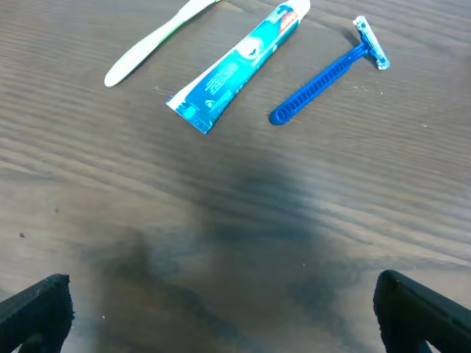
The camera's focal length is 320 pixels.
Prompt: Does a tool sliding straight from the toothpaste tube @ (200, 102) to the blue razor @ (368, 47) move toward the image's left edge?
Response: no

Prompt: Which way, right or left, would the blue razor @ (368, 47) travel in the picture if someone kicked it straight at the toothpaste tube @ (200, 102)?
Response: left

